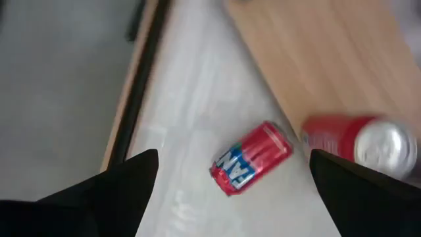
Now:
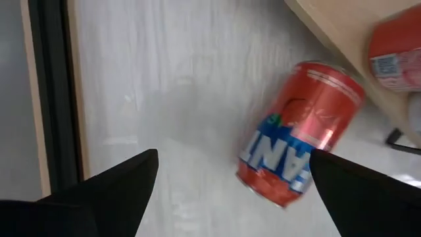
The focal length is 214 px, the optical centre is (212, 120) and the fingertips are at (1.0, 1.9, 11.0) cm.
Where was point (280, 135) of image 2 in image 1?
[237, 154]
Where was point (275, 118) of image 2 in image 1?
[240, 144]
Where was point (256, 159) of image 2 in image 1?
[220, 162]
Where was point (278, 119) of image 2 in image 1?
[240, 146]
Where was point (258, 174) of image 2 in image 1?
[219, 172]
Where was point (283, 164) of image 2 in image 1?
[231, 170]
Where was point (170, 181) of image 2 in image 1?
[175, 162]
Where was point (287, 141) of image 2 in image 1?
[238, 158]
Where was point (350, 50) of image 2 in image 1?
[295, 123]
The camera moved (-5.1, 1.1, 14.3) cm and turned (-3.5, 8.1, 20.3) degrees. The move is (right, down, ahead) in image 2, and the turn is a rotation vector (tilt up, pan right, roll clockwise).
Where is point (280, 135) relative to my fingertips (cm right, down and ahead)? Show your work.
Match in image 1: (237, 154)
Lens distortion: small
Corrected for the turn = (237, 154) rotated by (3.5, -8.1, -20.3) degrees = (215, 135)
Parallax in x = 215 - 280 = -65 px
Pixels from centre = 215 - 212 = 3 px
Depth = (focal length * move right - pixels from centre * move ahead) / parallax = (214 * (-5.1) - 3 * 14.3) / (-65) = (-1091.4 - 42.9) / (-65) = -1134.3 / (-65) = 17.5 cm
Right of the camera = (x - centre x) * depth / focal length = (280 - 212) * 17.5 / 214 = 5.6 cm
Down from the camera = (y - centre y) * depth / focal length = (135 - 120) * 17.5 / 214 = 1.2 cm
From the fingertips = (right, down, depth) - fingertips = (5.6, 1.2, 17.5) - (1.0, 1.9, 11.0) = (4.6, -0.7, 6.5) cm
Is that point where the fingertips would close? no
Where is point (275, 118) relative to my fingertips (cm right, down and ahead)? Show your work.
Match in image 1: (240, 144)
Lens distortion: small
Corrected for the turn = (240, 144) rotated by (3.5, -8.1, -20.3) degrees = (214, 125)
Parallax in x = 214 - 275 = -61 px
Pixels from centre = 214 - 212 = 2 px
Depth = (focal length * move right - pixels from centre * move ahead) / parallax = (214 * (-5.1) - 2 * 14.3) / (-61) = (-1091.4 - 28.6) / (-61) = -1120 / (-61) = 18.4 cm
Right of the camera = (x - centre x) * depth / focal length = (275 - 212) * 18.4 / 214 = 5.4 cm
Down from the camera = (y - centre y) * depth / focal length = (118 - 120) * 18.4 / 214 = -0.2 cm
From the fingertips = (right, down, depth) - fingertips = (5.4, -0.2, 18.4) - (1.0, 1.9, 11.0) = (4.4, -2.1, 7.4) cm
Is that point where the fingertips would close? no
